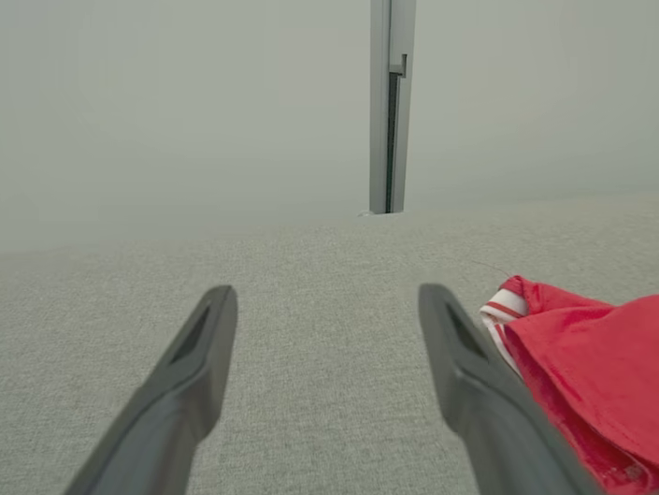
range to the surface at x=544, y=358: 23.1 centimetres
depth of the surface at x=352, y=451: 21.9 centimetres
range the surface at x=366, y=368 to the surface at x=544, y=358: 9.7 centimetres
the surface at x=13, y=487 depth value: 21.0 centimetres
